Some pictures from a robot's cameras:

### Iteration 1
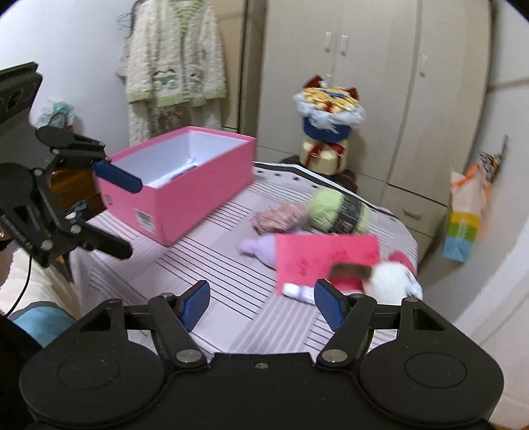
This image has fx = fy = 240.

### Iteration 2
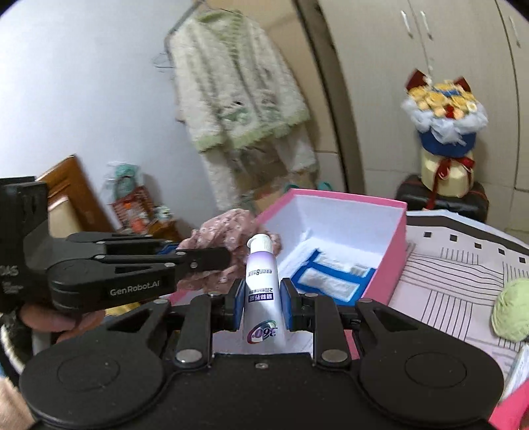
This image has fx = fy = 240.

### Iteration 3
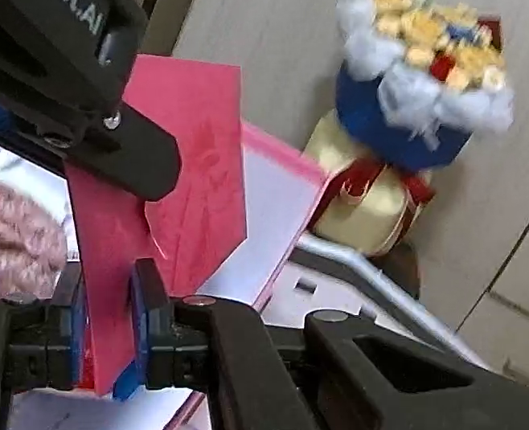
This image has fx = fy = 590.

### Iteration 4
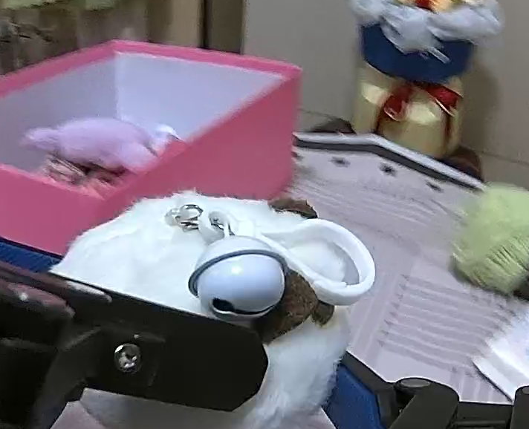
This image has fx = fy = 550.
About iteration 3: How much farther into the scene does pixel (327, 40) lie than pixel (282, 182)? approximately 63 cm
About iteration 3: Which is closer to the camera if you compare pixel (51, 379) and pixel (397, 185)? pixel (51, 379)
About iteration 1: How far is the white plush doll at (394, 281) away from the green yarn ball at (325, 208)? approximately 18 cm
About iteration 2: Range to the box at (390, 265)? approximately 26 cm
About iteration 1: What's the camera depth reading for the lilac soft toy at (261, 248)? approximately 37 cm
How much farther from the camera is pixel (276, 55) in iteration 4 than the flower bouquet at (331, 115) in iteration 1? 41 cm
